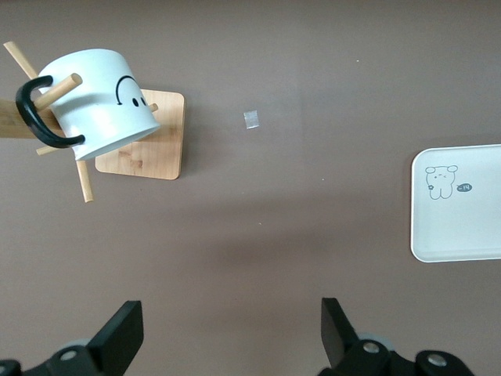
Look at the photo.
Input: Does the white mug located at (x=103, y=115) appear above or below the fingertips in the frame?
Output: above
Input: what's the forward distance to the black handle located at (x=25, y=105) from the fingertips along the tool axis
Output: approx. 10 centimeters
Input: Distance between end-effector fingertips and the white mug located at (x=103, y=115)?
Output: approx. 23 centimeters
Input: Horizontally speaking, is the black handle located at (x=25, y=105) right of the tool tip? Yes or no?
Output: no
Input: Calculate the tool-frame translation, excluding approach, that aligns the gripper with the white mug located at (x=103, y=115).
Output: left by 13 centimeters / up by 12 centimeters
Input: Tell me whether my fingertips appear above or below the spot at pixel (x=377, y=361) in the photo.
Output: above
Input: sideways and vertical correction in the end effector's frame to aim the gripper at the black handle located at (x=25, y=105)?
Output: left by 18 centimeters / up by 13 centimeters
